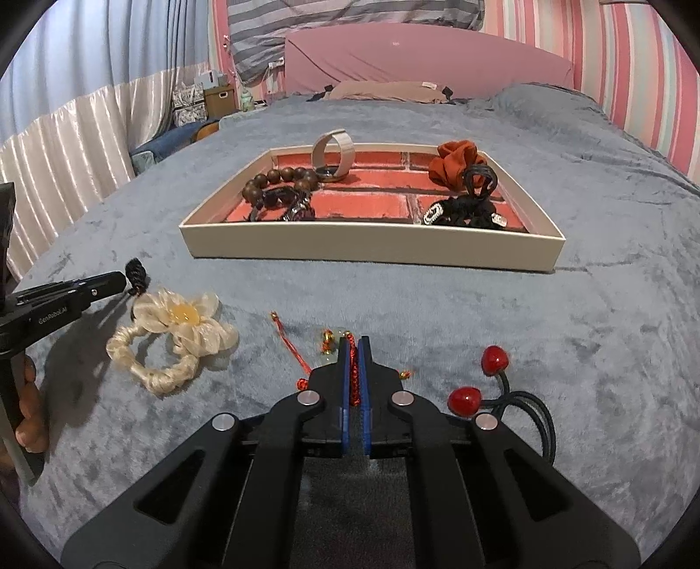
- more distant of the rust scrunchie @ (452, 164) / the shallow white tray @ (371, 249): the rust scrunchie
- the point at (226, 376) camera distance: 5.2 in
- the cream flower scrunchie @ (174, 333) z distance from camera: 5.1 in
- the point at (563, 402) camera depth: 4.3 in
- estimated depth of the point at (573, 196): 12.2 in
